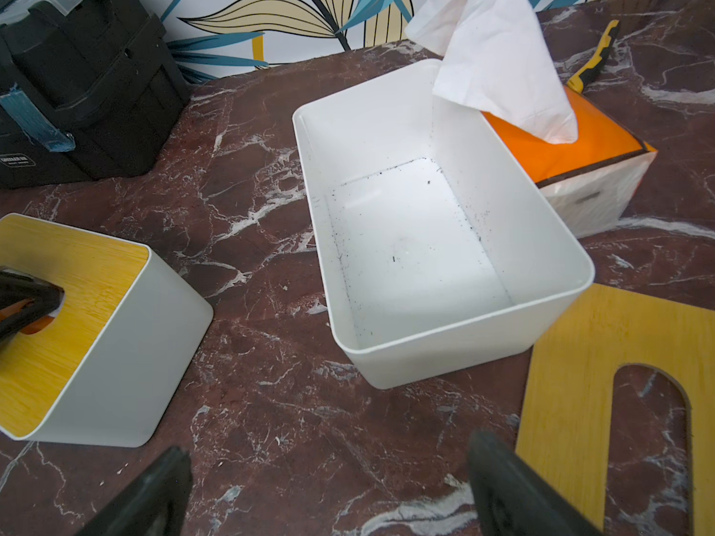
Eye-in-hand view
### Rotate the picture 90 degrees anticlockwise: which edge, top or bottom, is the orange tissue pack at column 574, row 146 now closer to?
Top

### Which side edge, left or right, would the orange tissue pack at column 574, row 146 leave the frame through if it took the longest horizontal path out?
Left

